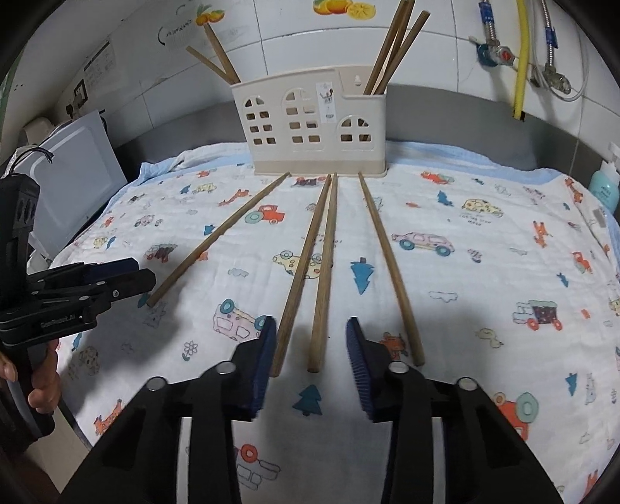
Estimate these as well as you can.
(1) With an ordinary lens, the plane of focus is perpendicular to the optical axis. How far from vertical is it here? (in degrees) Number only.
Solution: 43
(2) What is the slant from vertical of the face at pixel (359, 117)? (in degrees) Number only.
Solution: 4
